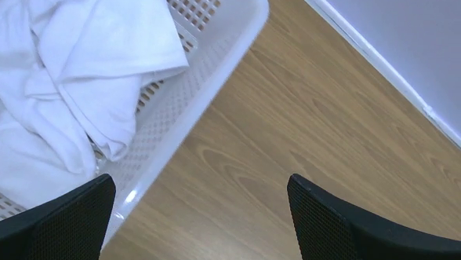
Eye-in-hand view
[request] Which horizontal direction in the frame leads the white basket near (x=218, y=2) to the white cloth near (x=78, y=30)?
[reply] Left.
[request] Does moving the gripper forward 400mm result in the fingertips stopping short of the white basket near (x=218, y=2)? Write 1 for yes and 0 for no.
[reply] 0
[request] Will the fingertips go beyond the white cloth near (x=78, y=30) if the gripper is pushed forward 100mm? Write 1 for yes and 0 for no.
[reply] 0
